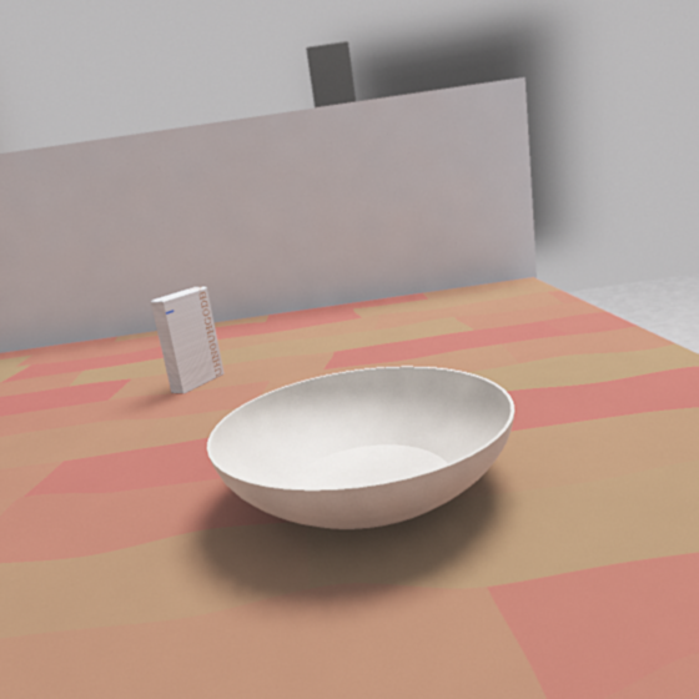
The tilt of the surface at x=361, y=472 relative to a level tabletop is 0 deg.
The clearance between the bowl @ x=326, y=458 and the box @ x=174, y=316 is 16.9 centimetres.
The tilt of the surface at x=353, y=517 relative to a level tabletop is 51 deg.
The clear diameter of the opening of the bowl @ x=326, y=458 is 14.5 centimetres.
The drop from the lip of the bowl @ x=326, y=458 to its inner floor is 3.6 centimetres.
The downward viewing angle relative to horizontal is 15 deg.
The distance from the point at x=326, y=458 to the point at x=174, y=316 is 21.5 centimetres.
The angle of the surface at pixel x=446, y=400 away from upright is 36 deg.
